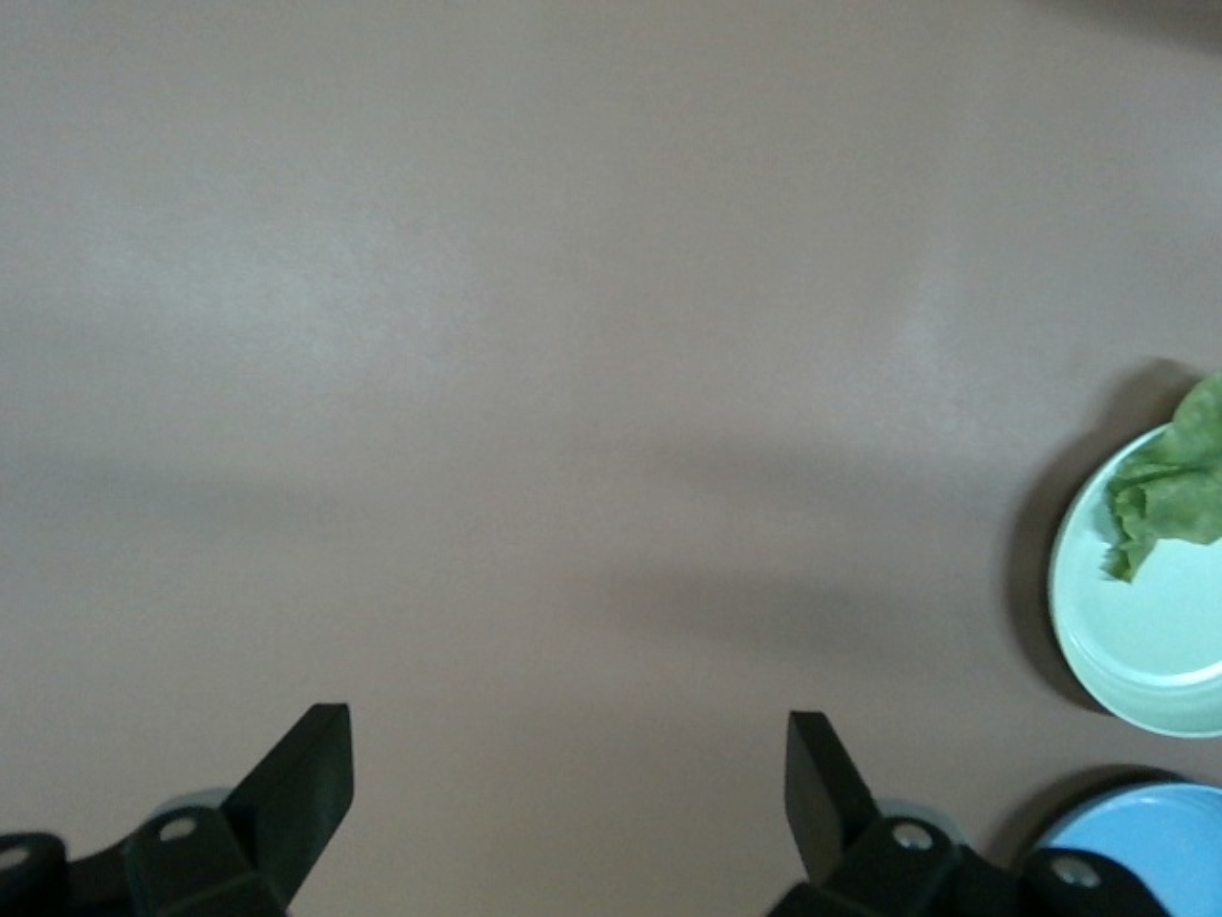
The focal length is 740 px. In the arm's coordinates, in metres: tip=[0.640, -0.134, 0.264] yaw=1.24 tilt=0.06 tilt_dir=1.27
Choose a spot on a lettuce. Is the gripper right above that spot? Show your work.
Lettuce: pixel (1169, 486)
Where the gripper would land: (570, 534)
Offset right in the picture ≈ 0.352 m
Offset up in the picture ≈ 0.022 m
Picture right, in the arm's axes = (cos(yaw), sin(yaw)) = (cos(1.24), sin(1.24)) = (0.325, 0.946)
Picture up, in the arm's axes = (-sin(yaw), cos(yaw)) = (-0.946, 0.325)
Move = offset right × picture right + offset up × picture up = 0.352 × (0.325, 0.946) + 0.022 × (-0.946, 0.325) = (0.094, 0.340) m
Target = tip + move = (0.640, -0.134) + (0.094, 0.340) = (0.734, 0.206) m
Distance to move = √(0.094² + 0.340²) = 0.353 m
Lined up (within 0.02 m)? 0.353 ≥ 0.02, so no
